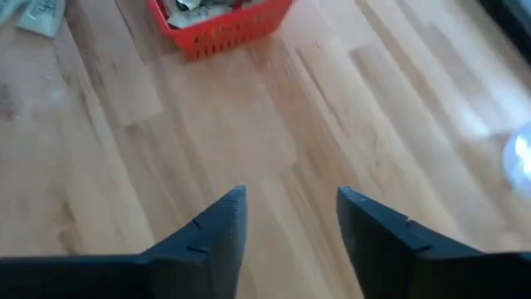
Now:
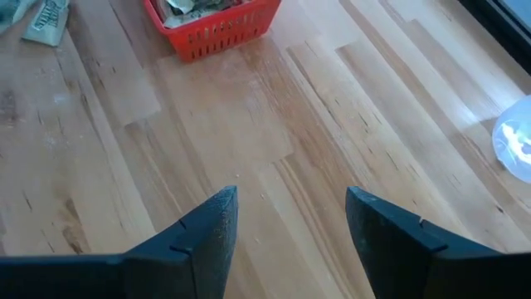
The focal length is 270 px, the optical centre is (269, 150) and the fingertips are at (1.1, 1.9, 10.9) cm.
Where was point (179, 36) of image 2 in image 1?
[184, 37]
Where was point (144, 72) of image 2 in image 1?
[146, 70]
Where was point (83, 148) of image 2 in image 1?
[81, 148]
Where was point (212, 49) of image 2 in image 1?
[219, 48]
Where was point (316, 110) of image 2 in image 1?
[324, 118]
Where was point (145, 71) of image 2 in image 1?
[147, 69]
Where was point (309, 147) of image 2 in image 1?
[315, 156]
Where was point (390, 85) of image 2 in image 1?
[402, 93]
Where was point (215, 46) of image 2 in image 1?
[221, 46]
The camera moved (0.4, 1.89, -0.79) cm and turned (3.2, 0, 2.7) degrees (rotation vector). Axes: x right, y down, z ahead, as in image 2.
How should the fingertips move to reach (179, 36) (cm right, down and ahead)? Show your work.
Same point in image 1: (184, 37)
Lens distortion: small
With the camera's turn undone = (184, 37) rotated by (-3.2, 0, -2.7) degrees = (181, 58)
Shift in y = 58 - 36 = 22 px
Pixels from centre = 58 - 150 = -92 px
Depth = (focal length * move down - pixels from centre * move ahead) / shift = (270 * 1.89 - (-92) * (-0.79)) / 22 = (510.3 - 72.68) / 22 = 437.62 / 22 = 19.9 cm
Right of the camera = (x - centre x) * depth / focal length = (179 - 269) * 19.9 / 270 = -6.6 cm
Down from the camera = (y - centre y) * depth / focal length = (36 - 150) * 19.9 / 270 = -8.4 cm
From the fingertips = (right, down, depth) - fingertips = (-6.6, -8.4, 19.9) - (1.1, 1.9, 10.9) = (-7.7, -10.3, 9.0) cm
Would the fingertips close on that exact spot? no
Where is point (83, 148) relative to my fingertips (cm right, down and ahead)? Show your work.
Same point in image 1: (81, 148)
Lens distortion: small
With the camera's turn undone = (81, 148) rotated by (-3.2, 0, -2.7) degrees = (81, 172)
Shift in y = 172 - 148 = 24 px
Pixels from centre = 172 - 150 = 22 px
Depth = (focal length * move down - pixels from centre * move ahead) / shift = (270 * 1.89 - 22 * (-0.79)) / 24 = (510.3 - (-17.38)) / 24 = 527.68 / 24 = 22.0 cm
Right of the camera ≈ -15.4 cm
Down from the camera ≈ -0.2 cm
From the fingertips = (right, down, depth) - fingertips = (-15.4, -0.2, 22.0) - (1.1, 1.9, 10.9) = (-16.5, -2.1, 11.1) cm
Would the fingertips close on that exact spot? no
